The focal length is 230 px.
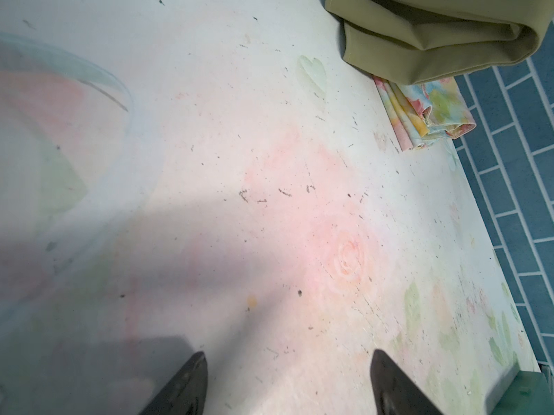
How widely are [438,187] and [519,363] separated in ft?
1.084

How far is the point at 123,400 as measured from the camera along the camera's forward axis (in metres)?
0.081

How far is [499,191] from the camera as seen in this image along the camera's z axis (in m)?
0.470

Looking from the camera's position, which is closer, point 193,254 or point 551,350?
point 193,254

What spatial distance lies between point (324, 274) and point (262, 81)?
5.33 inches

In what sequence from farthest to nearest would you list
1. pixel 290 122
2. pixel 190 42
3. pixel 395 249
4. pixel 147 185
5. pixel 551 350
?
pixel 551 350, pixel 395 249, pixel 290 122, pixel 190 42, pixel 147 185

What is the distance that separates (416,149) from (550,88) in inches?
12.25

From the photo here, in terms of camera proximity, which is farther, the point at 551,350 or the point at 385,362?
the point at 551,350

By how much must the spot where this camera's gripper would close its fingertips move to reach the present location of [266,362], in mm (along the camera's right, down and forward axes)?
(-9, 17, 24)

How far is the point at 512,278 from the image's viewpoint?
0.480 meters

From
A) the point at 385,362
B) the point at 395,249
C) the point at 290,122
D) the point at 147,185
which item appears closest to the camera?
the point at 385,362

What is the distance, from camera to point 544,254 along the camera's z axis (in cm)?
43.7

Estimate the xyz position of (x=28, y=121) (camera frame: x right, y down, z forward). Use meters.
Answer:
(-0.090, -0.029, 0.091)

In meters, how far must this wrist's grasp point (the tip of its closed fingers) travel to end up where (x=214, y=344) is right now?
0.034

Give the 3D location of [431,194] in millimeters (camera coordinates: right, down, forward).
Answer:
(222, -16, 323)

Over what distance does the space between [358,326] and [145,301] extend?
0.139 meters

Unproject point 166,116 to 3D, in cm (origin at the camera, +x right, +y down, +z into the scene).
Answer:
(-5.5, -4.2, 12.2)

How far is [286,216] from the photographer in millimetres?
151

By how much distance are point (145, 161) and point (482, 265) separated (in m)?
0.513

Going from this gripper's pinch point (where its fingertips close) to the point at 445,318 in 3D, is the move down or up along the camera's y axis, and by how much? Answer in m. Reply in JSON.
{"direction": "down", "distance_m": 0.061}

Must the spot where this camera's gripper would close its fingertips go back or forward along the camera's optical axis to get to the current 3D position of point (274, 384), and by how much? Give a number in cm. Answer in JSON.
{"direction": "forward", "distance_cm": 2.3}

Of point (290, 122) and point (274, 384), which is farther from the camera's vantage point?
point (290, 122)

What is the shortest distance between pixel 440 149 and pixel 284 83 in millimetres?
365

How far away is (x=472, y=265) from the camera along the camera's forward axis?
355mm

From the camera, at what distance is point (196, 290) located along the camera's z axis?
10.6cm

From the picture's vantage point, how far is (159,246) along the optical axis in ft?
0.339

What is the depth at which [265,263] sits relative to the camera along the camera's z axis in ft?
0.431
